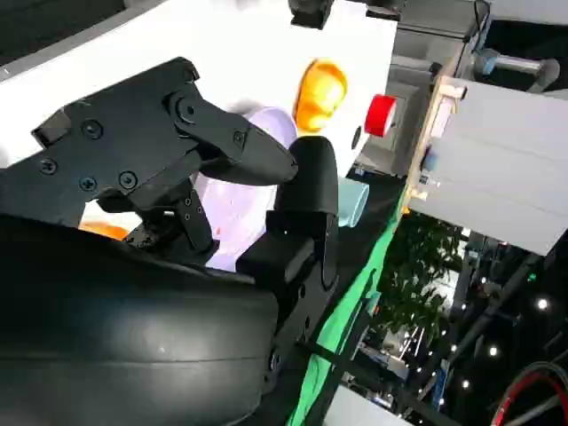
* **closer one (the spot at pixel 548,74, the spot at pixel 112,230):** The spot at pixel 112,230
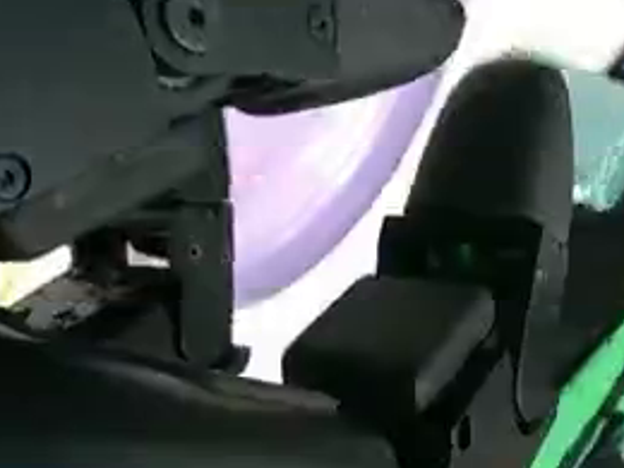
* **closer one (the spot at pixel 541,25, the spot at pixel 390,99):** The spot at pixel 390,99
